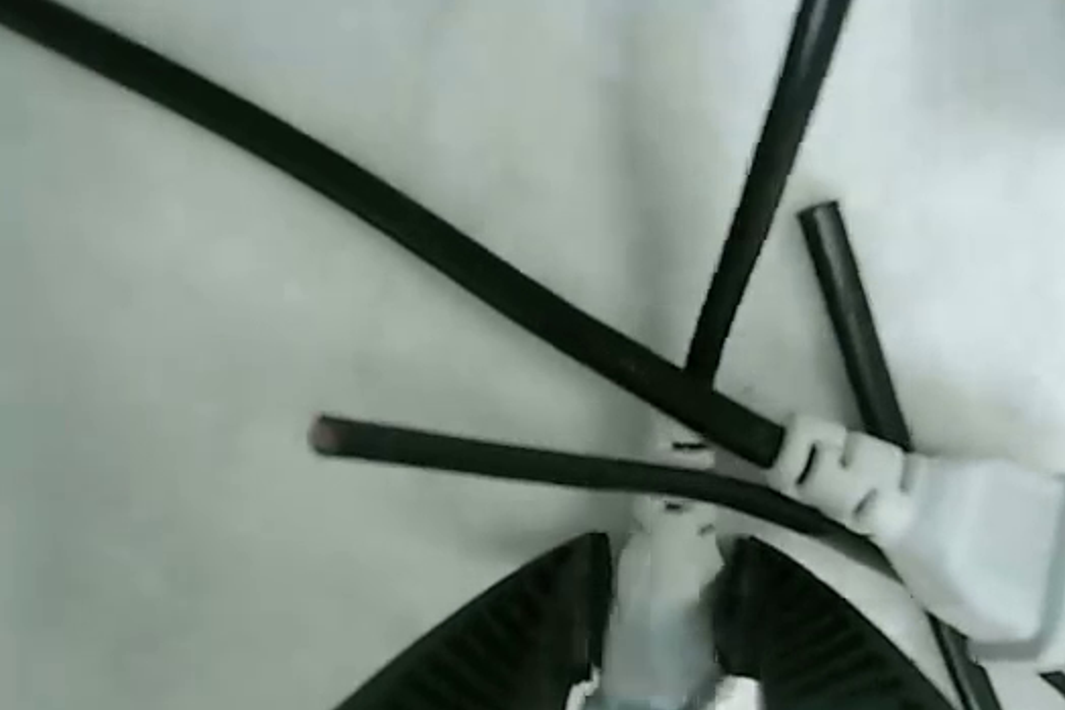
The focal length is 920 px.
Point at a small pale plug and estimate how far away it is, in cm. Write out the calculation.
Location: (655, 647)
Edges: (602, 656), (721, 685)
Size in the image = √((721 − 602)² + (685 − 656)²) = 122 px
True size ≈ 1.5 cm
Depth = focal length × true size ÷ size in the image = 920 × 1.5 ÷ 122 = 11.3 cm
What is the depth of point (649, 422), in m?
0.121
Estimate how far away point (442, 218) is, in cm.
10.9
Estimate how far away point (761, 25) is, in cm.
10.3
